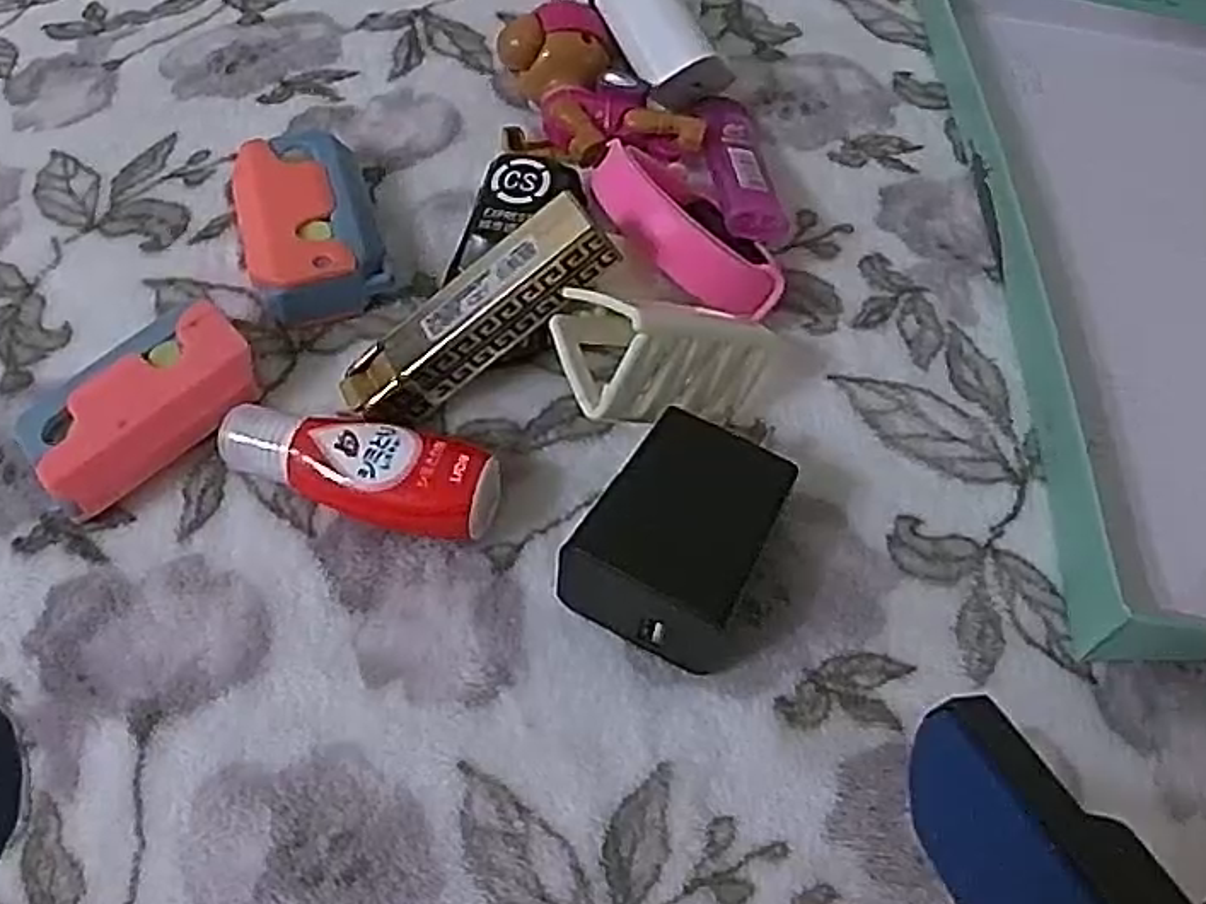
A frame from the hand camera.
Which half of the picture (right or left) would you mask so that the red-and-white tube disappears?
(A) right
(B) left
(B) left
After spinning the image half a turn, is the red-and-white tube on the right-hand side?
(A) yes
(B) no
(A) yes
